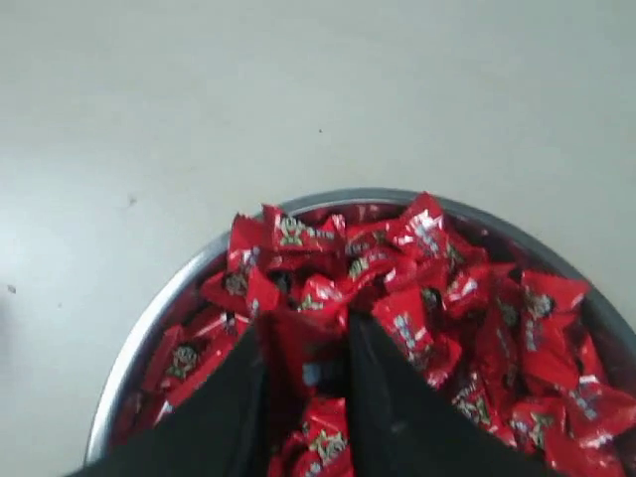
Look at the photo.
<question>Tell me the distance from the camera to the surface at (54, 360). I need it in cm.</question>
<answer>24.8cm.</answer>
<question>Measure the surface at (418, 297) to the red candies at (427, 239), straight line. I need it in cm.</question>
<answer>3.2cm.</answer>
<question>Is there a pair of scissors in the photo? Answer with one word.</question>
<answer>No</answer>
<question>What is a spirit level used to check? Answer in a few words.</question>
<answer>Whether a surface is level or plumb</answer>
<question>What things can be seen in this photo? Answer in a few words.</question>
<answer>Red wrapped candies, round metal bowl, dark gripper fingers</answer>
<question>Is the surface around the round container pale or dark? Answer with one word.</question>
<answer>Pale</answer>
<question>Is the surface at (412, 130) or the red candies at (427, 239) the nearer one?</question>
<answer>The red candies at (427, 239).</answer>
